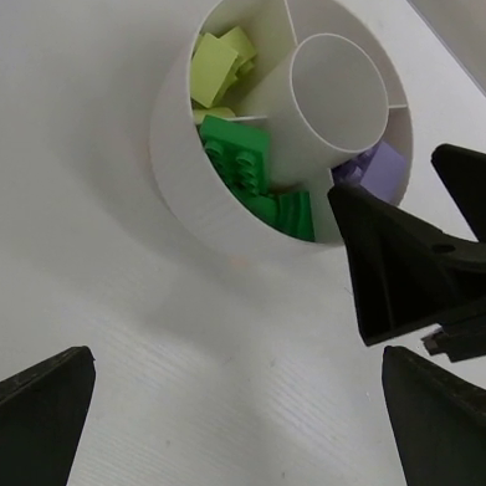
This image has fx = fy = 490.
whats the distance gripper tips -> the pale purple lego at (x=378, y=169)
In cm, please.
Roughly 16.0 centimeters.
